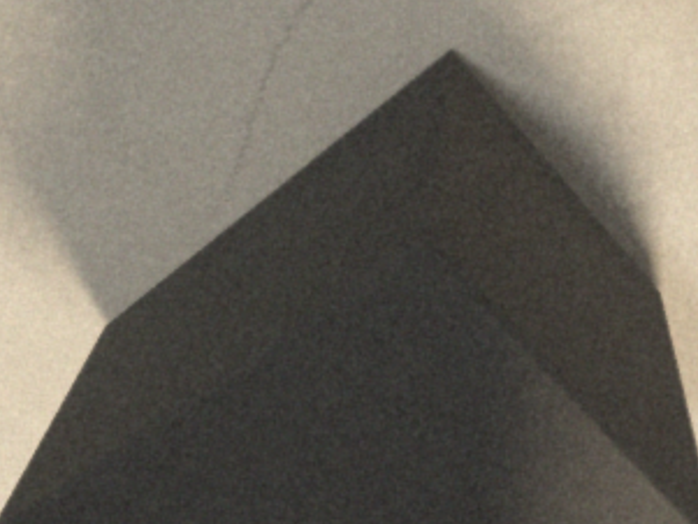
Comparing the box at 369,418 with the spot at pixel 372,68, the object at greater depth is the spot at pixel 372,68.
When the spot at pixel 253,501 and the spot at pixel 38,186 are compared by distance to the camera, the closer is the spot at pixel 253,501.
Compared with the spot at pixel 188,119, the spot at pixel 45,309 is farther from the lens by 24mm.
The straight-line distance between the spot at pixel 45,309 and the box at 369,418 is 85mm.
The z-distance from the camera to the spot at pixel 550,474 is 102mm.
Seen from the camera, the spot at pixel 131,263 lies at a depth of 156mm.
